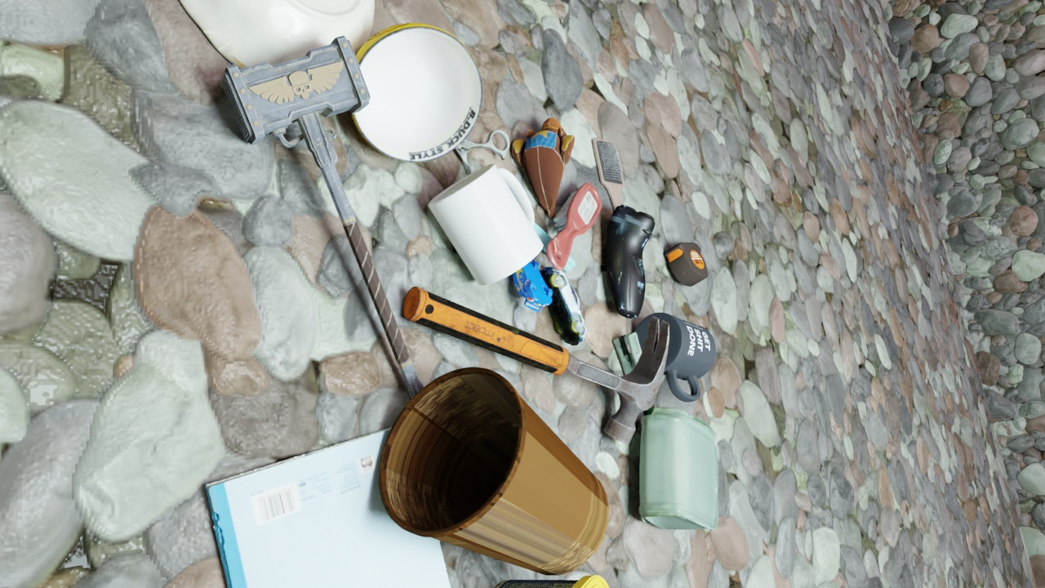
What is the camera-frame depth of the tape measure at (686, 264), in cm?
102.6
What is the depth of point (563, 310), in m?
0.781
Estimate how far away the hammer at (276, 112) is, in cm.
60.5
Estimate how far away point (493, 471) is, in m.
0.546
